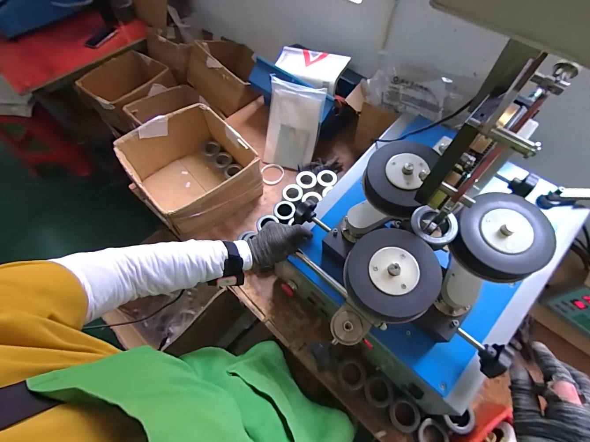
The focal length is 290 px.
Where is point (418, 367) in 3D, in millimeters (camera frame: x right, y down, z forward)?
(239, 284, 559)

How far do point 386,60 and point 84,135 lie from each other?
148.9 cm

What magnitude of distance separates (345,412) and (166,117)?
0.955 meters

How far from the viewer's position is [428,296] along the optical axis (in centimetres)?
40.3

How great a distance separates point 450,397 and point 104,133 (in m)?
1.779

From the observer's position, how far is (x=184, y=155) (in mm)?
1001

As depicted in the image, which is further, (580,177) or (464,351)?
(580,177)

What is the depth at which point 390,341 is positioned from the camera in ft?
1.960

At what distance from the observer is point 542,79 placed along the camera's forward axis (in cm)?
35.4

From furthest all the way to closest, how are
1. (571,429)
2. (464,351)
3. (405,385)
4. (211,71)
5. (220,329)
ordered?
(211,71), (220,329), (405,385), (464,351), (571,429)

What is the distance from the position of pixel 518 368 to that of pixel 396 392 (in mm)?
424

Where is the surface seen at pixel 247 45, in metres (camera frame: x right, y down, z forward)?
(-0.218, -0.802, 1.318)

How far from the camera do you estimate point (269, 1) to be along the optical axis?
42.32 inches

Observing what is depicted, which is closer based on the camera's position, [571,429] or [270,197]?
[571,429]

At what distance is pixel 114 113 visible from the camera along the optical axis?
3.865 feet

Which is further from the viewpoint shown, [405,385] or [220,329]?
[220,329]

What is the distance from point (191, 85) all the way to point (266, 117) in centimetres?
37.4

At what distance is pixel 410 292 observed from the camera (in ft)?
1.338

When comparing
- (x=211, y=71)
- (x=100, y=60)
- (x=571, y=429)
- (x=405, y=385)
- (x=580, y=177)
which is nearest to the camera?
(x=571, y=429)

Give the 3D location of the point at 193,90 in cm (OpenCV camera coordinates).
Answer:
(-43.2, -55.6, 123.0)

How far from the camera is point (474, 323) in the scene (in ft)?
2.053

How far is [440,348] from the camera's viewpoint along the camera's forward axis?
0.567 m

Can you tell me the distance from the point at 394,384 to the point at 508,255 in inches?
16.88
